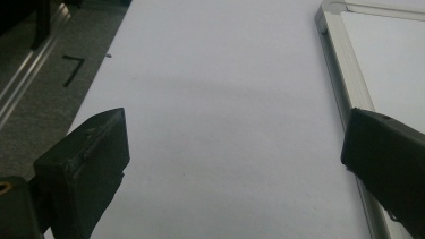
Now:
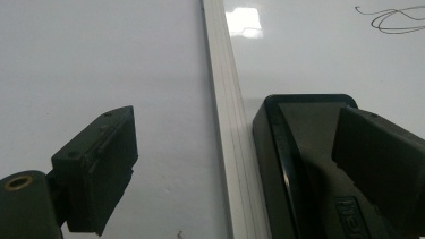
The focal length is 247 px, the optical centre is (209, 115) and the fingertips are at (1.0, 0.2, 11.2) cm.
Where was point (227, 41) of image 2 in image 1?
[358, 70]
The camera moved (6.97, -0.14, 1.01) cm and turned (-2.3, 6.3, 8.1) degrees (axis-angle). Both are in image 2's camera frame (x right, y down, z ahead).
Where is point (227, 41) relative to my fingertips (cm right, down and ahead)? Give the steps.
Match in image 1: (358, 70)
Lens distortion: small
Corrected for the turn = (358, 70) rotated by (2.3, -6.3, -8.1) degrees = (316, 45)
Parallax in x = 316 - 227 = 89 px
Pixels from centre = 316 - 209 = 107 px
Depth = (focal length × move right - pixels from centre × move ahead) / parallax = (247 × 6.97 - 107 × 1.01) / 89 = (1721.59 - 108.07) / 89 = 1613.52 / 89 = 18.1 cm
Right of the camera = (x - centre x) × depth / focal length = (227 - 209) × 18.1 / 247 = 1.3 cm
Down from the camera = (y - centre y) × depth / focal length = (41 - 115) × 18.1 / 247 = -5.4 cm
From the fingertips = (right, down, depth) - fingertips = (1.3, -5.4, 18.1) - (1.0, 0.2, 11.2) = (0.3, -5.6, 6.9) cm
Between the fingers? no
